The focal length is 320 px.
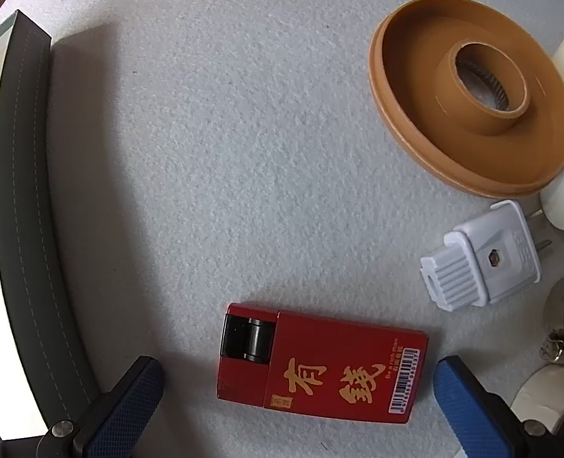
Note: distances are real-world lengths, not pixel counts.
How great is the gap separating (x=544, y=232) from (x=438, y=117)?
71 mm

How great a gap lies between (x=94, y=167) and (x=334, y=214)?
100 mm

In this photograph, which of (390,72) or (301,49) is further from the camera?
(301,49)

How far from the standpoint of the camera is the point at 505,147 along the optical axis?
3.62 inches

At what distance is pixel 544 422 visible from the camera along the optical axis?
0.072 metres

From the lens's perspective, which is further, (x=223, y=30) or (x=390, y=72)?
(x=223, y=30)

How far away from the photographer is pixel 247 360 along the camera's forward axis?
0.097 meters

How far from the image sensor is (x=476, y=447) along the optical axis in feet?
0.205

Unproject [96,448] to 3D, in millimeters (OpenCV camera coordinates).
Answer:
(-49, 54, 58)

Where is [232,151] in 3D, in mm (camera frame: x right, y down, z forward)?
(-18, -29, 114)

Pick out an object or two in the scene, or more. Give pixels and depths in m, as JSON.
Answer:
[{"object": "brown spool disc", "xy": [468, 95], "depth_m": 0.085}, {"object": "dark-rimmed tray", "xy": [24, 205], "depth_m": 0.097}, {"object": "red lighter", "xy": [321, 364], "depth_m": 0.095}, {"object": "white plug", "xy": [483, 260], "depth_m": 0.090}]

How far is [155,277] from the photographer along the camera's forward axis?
110 millimetres

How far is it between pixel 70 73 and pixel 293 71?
11.5cm

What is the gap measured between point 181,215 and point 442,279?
0.301 feet

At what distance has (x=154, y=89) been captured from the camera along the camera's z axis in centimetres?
12.0

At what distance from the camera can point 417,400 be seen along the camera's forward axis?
3.93 inches

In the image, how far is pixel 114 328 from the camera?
0.109 metres
